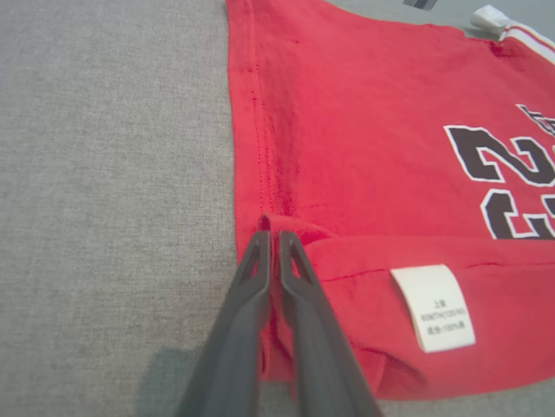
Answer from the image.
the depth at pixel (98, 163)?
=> 13.1 cm
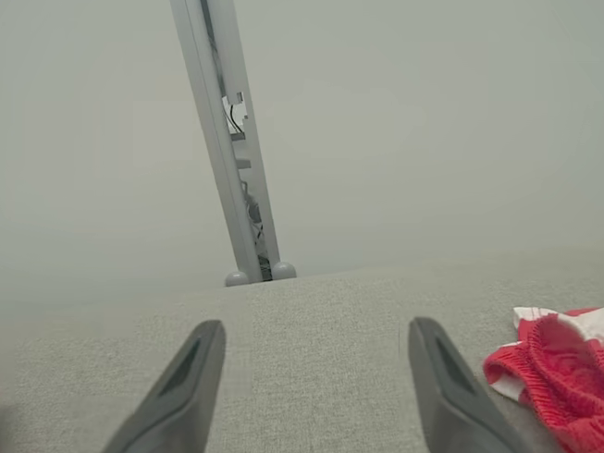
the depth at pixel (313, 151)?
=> 67.8 cm
